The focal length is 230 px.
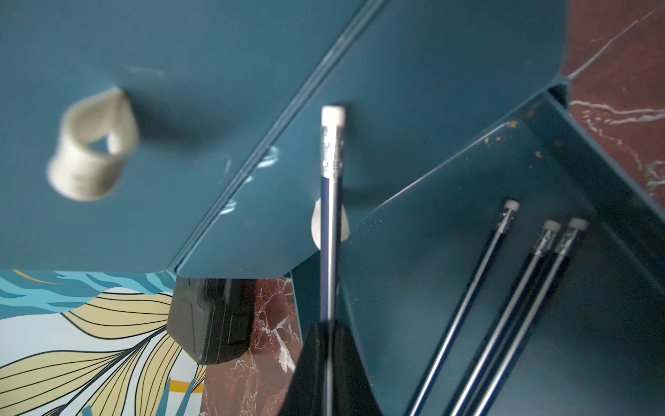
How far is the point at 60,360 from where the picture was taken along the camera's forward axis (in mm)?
342

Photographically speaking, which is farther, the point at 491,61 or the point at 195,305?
the point at 195,305

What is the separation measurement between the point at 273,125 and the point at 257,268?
10.5 centimetres

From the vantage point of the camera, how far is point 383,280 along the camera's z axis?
0.645 ft

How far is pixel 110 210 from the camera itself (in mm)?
84

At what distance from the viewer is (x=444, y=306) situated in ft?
0.529

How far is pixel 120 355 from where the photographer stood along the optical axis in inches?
15.29

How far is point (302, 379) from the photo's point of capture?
0.067 m

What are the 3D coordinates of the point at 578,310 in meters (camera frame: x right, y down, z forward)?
(0.129, 0.050, 0.119)

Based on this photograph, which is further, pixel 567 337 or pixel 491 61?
pixel 567 337

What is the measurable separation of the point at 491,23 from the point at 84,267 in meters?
0.177

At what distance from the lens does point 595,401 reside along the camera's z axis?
11.0cm

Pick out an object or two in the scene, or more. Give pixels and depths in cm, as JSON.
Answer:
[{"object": "dark blue pencil", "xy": [330, 216], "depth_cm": 7.8}]

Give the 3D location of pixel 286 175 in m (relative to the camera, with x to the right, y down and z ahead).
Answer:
(-0.016, -0.011, 0.092)

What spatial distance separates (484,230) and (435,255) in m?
0.036

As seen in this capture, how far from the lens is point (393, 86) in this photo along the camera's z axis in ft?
0.231

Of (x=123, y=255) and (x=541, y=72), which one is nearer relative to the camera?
(x=541, y=72)
